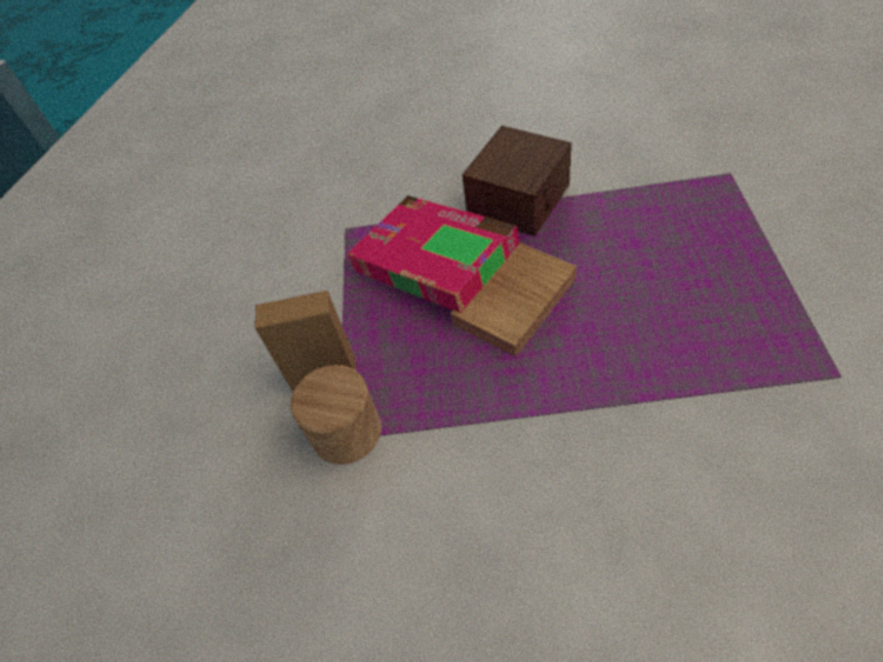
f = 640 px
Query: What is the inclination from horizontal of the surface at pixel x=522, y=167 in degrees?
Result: 0
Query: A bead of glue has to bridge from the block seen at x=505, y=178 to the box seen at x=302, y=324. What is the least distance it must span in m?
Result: 0.165
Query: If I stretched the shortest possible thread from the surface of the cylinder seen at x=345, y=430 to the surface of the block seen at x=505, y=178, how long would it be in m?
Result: 0.194
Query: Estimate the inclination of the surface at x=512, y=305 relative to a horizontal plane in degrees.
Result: 0
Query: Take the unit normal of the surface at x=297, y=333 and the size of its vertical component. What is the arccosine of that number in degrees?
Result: 90
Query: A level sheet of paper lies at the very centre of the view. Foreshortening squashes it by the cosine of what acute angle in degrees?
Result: 37
